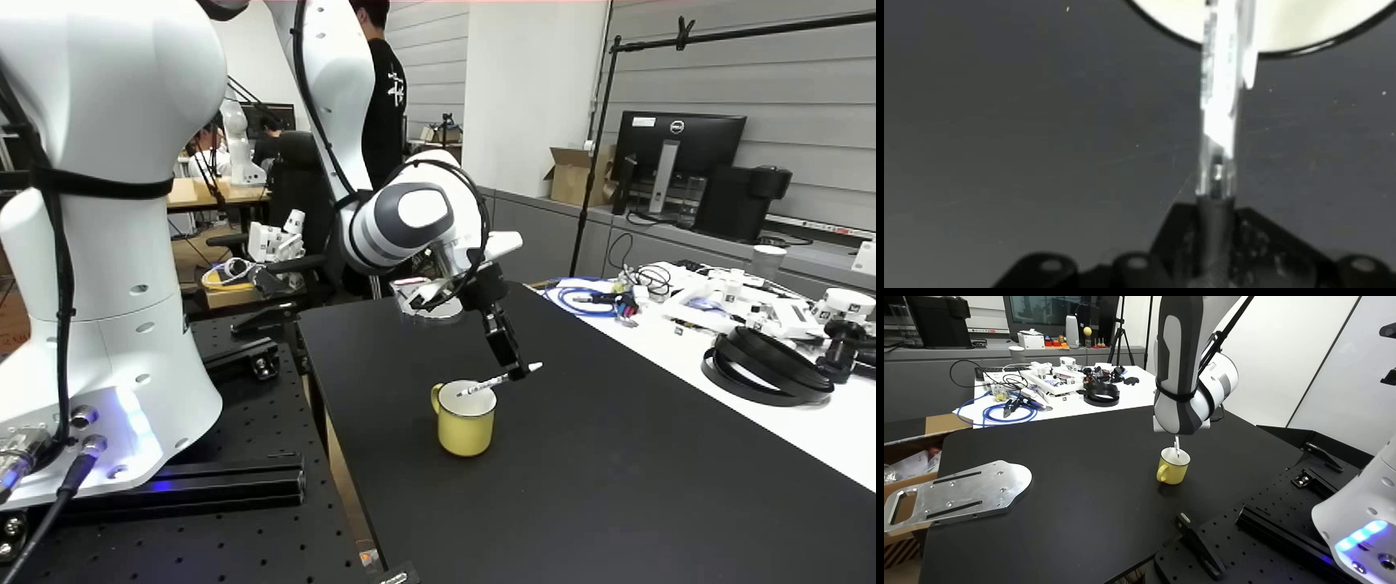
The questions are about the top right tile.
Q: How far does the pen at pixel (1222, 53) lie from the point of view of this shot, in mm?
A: 143 millimetres.
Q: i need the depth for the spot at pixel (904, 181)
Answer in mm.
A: 437 millimetres.
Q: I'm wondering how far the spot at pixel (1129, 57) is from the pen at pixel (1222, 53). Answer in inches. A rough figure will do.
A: 7 inches.
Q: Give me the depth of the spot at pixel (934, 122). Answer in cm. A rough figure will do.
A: 38 centimetres.
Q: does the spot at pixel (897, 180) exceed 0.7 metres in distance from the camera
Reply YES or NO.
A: NO.
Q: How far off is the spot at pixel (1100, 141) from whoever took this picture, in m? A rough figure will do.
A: 0.36 metres.
